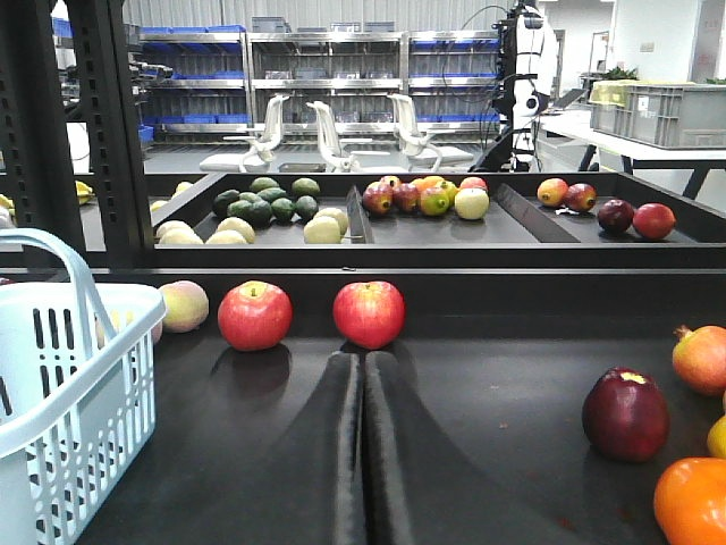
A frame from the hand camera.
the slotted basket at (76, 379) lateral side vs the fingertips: left
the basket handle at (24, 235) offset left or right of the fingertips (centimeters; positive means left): 24
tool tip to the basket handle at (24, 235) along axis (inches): 11
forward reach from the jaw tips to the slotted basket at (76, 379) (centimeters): 25
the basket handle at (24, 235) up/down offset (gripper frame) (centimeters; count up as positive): -6
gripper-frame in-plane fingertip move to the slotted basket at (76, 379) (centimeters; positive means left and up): (20, -16)
